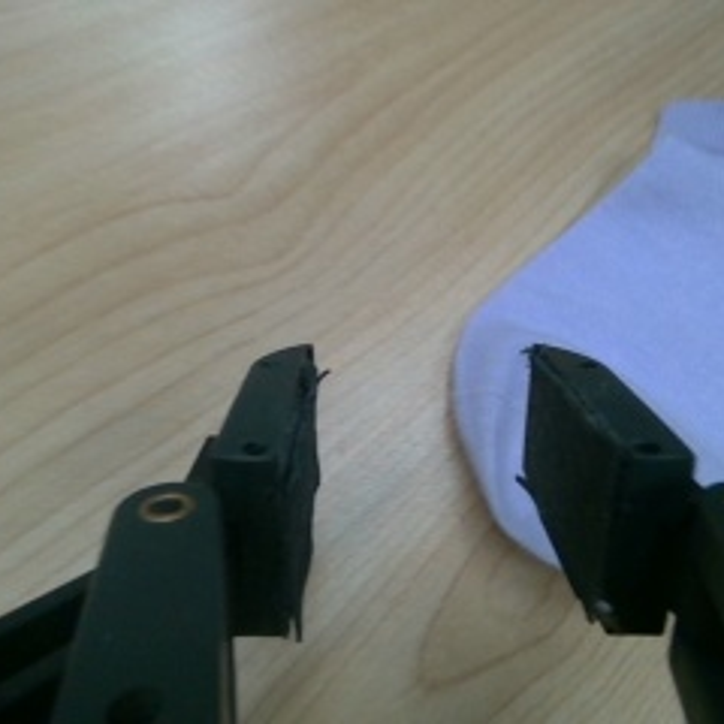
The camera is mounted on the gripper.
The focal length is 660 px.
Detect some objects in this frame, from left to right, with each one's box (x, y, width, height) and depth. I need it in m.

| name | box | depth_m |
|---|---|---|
| black plastic part | [51, 483, 184, 241] | 0.063 |
| black plastic part | [187, 347, 133, 290] | 0.086 |
| black plastic part | [525, 347, 172, 287] | 0.089 |

